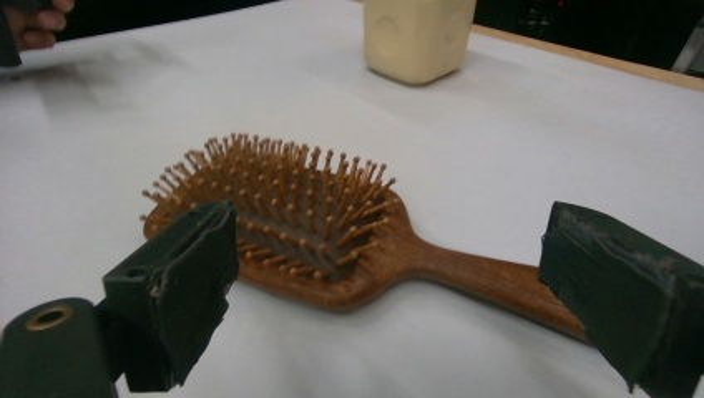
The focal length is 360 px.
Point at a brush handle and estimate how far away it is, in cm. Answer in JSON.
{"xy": [502, 282], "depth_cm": 15.5}
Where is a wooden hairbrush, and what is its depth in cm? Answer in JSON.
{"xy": [331, 244], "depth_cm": 16.9}
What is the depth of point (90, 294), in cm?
17.2
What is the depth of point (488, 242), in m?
0.190
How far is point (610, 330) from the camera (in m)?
0.071
